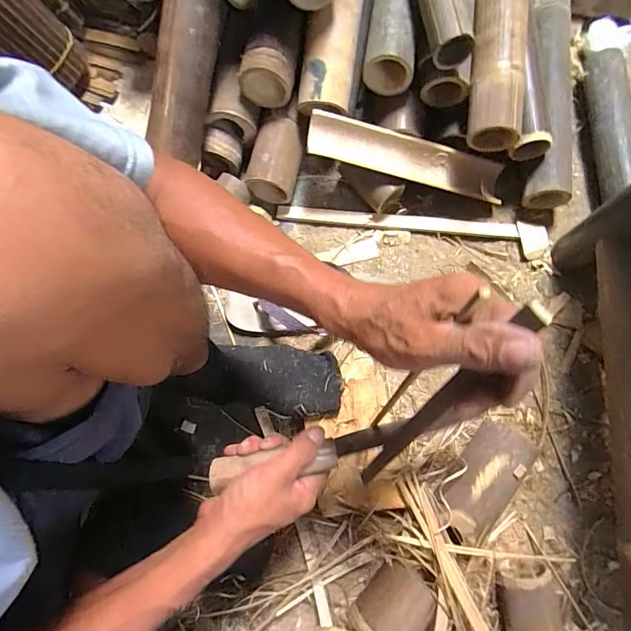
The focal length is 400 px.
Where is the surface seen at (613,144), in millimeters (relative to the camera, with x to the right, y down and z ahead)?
(429, -247, 545)

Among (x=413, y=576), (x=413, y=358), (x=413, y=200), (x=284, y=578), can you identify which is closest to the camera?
(x=413, y=358)

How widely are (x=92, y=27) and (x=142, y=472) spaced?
2.121 ft

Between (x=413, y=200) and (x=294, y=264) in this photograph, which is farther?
(x=413, y=200)

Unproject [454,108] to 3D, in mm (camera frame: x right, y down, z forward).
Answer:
(211, -312, 587)

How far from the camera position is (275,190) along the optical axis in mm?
585

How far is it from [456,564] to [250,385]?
331 mm

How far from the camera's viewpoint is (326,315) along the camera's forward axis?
280mm

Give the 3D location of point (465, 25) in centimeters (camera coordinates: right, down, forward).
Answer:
(17.7, -33.9, 45.6)

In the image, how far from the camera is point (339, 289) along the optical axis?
282mm

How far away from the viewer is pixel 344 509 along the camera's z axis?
1.627ft

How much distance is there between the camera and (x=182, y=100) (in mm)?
512

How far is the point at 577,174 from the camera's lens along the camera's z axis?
0.605 metres

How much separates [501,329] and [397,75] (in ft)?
1.538

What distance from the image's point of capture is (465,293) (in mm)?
224

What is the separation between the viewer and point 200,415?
1.874 ft

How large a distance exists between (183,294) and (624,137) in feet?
2.099

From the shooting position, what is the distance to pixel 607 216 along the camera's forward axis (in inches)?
18.17

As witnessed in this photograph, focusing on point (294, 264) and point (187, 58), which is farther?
point (187, 58)

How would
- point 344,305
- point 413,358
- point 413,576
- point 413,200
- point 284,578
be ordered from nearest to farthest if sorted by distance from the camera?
point 413,358
point 344,305
point 413,576
point 284,578
point 413,200

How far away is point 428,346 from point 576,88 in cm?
67.9

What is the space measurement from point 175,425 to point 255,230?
0.371 metres

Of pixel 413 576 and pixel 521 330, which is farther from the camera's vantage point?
pixel 413 576
